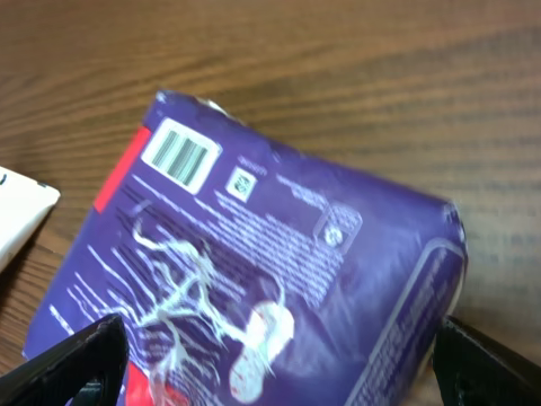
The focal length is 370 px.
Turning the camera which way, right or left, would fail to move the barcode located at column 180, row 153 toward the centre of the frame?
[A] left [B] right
[B]
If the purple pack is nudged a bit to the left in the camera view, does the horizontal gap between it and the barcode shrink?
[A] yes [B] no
[A]
